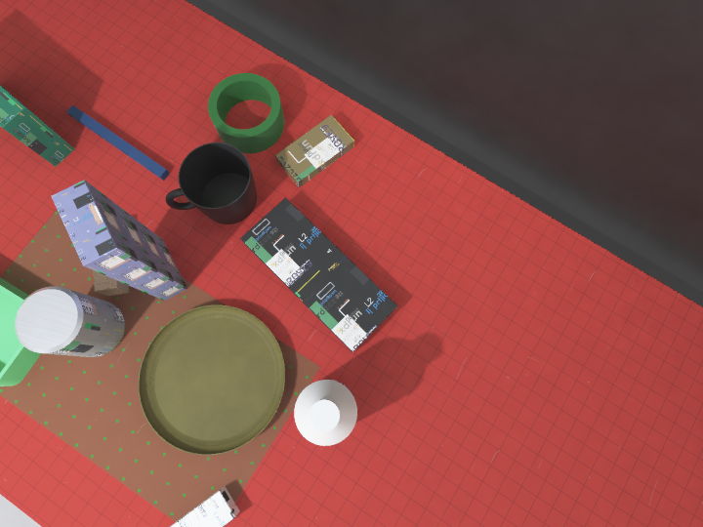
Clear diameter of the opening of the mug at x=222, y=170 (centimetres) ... 9
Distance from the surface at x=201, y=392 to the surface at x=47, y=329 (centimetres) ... 19
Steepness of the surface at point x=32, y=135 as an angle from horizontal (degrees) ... 90
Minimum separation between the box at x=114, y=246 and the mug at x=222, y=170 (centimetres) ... 4
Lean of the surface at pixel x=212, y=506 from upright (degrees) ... 90
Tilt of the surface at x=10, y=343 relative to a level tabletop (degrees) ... 0
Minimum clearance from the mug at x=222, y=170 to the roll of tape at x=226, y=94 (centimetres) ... 3
